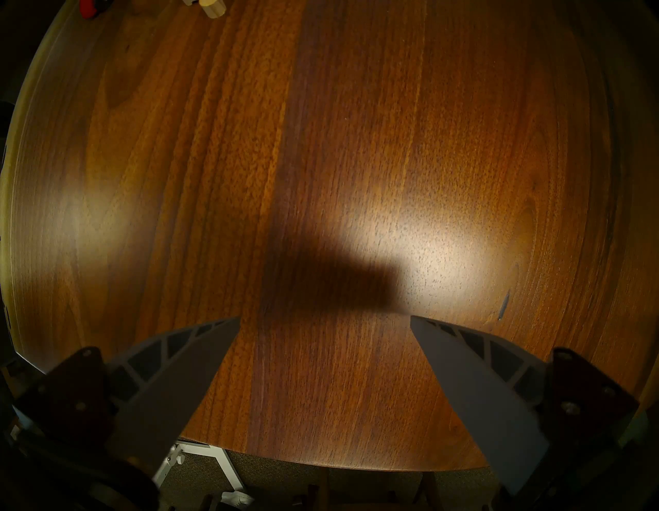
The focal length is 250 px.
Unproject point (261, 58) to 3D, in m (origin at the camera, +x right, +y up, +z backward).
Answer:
(-0.034, 0.102, -0.119)

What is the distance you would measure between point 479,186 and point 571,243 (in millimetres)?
75

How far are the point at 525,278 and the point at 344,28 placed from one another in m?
0.17

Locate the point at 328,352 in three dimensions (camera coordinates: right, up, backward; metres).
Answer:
(0.002, -0.057, -0.143)

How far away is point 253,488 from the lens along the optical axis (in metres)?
1.06

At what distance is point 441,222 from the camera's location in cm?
13.0

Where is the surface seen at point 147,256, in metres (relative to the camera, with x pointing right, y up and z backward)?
(-0.103, -0.002, -0.136)

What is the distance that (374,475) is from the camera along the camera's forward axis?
1.00 m

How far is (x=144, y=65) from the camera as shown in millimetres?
119

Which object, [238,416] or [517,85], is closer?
[517,85]

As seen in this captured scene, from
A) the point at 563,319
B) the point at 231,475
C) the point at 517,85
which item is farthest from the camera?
the point at 231,475

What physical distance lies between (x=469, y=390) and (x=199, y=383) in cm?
8.9

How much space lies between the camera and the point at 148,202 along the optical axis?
0.13 metres

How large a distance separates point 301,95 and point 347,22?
49mm

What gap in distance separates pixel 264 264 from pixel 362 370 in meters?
0.08

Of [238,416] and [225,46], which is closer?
[225,46]

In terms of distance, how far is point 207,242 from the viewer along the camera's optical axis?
13.4 centimetres

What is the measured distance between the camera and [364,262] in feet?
0.44

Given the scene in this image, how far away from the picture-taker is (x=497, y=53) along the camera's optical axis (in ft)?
0.37

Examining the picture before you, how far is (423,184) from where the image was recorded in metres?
0.13

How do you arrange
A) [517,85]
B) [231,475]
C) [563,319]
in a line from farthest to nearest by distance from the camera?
[231,475] → [563,319] → [517,85]

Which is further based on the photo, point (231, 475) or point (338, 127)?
point (231, 475)

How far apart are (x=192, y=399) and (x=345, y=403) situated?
0.334 ft
